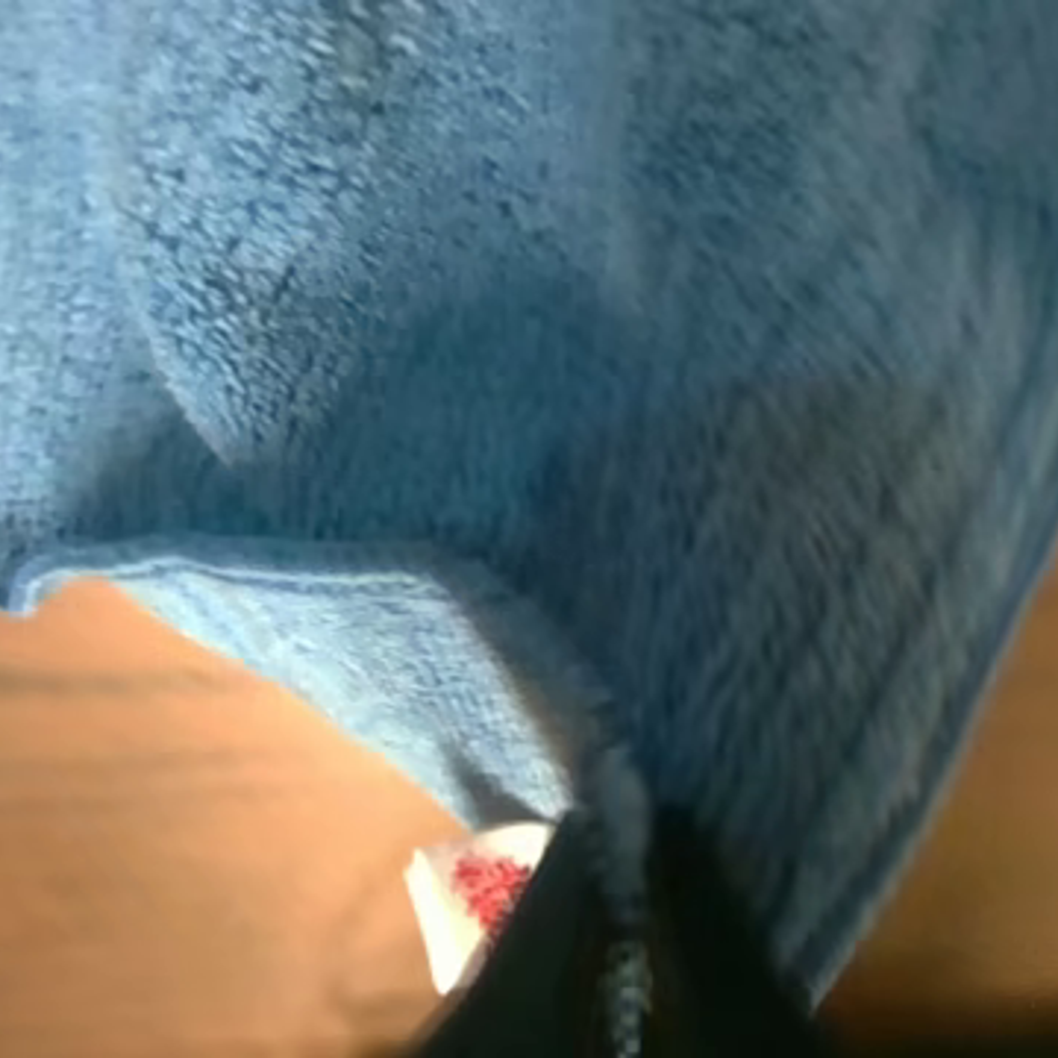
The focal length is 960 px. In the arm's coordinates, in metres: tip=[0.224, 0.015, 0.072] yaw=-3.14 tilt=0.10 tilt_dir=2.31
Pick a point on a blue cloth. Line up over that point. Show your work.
Blue cloth: at (533, 339)
Going straight down, the gripper lands at: (583, 503)
Offset right in the image ≈ -0.008 m
Offset up in the image ≈ 0.029 m
Image right, in the arm's axes = (cos(yaw), sin(yaw)) = (cos(-3.14), sin(-3.14)) = (-1.000, -0.002)
Image up, in the arm's axes = (-sin(yaw), cos(yaw)) = (0.002, -1.000)
Move = offset right × image right + offset up × image up = -0.008 × (-1.000, -0.002) + 0.029 × (0.002, -1.000) = (0.008, -0.029) m
New position = tip + move = (0.224, 0.015) + (0.008, -0.029) = (0.232, -0.014) m
Length of the move = √(0.008² + (-0.029)²) = 0.030 m
Already lined up (within 0.02 m)? 0.030 ≥ 0.02, so no
